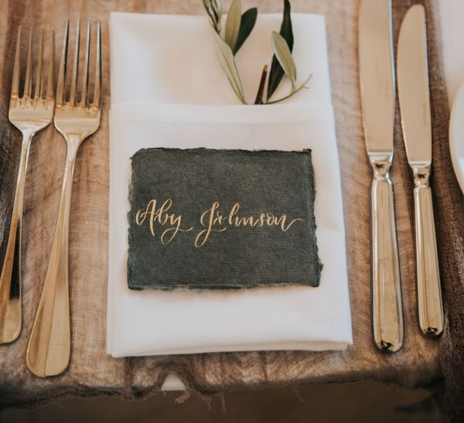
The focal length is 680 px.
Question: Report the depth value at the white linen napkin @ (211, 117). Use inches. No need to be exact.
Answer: Estimated at 16 inches.

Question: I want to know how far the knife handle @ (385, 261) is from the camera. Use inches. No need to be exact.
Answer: That's 15 inches.

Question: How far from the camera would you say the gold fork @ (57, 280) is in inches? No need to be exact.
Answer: Looks like 15 inches.

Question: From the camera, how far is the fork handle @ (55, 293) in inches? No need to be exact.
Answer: Depth: 15 inches.

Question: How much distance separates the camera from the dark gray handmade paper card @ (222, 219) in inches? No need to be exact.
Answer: Estimated at 15 inches.

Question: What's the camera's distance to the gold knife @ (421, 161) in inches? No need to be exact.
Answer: The depth is 16 inches.

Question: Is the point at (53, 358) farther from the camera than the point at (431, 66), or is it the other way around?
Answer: The point at (431, 66).

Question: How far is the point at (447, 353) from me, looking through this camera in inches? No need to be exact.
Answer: Around 14 inches.

